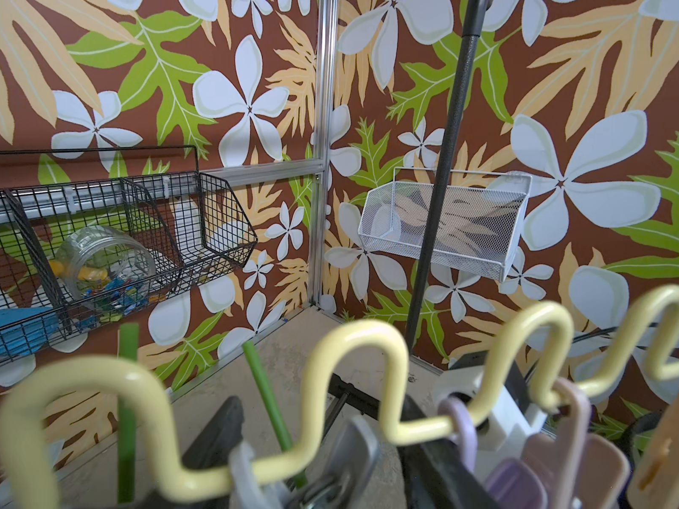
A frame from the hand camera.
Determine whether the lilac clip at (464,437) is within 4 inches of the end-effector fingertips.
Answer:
Yes.
